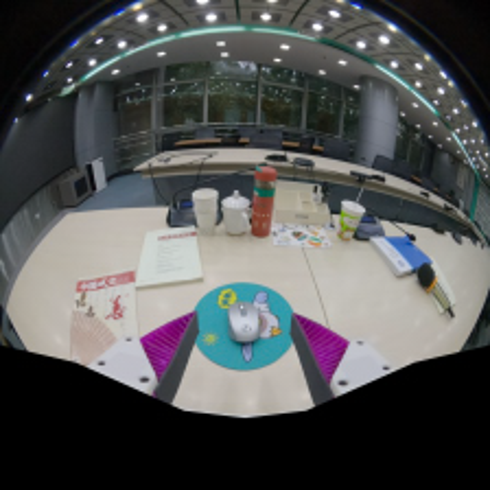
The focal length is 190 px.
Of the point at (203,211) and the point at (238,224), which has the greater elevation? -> point at (203,211)
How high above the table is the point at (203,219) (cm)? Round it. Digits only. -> 6
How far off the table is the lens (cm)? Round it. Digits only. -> 36
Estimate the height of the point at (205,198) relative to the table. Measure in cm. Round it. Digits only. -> 14
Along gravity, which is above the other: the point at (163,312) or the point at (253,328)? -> point at (253,328)
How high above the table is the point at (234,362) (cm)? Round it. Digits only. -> 0
